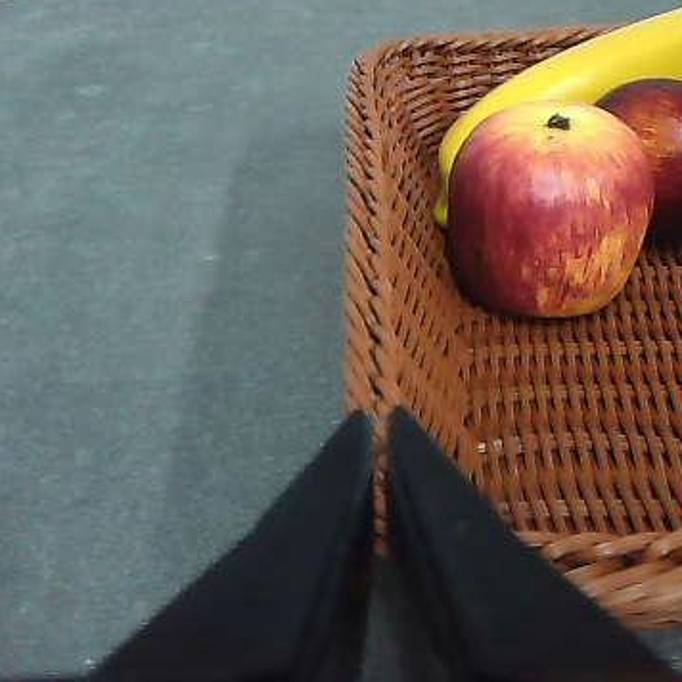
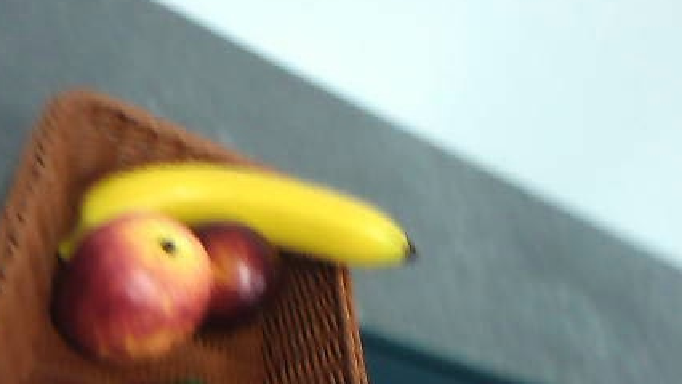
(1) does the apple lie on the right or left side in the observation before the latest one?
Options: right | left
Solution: right
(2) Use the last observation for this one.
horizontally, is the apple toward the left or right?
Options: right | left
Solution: left
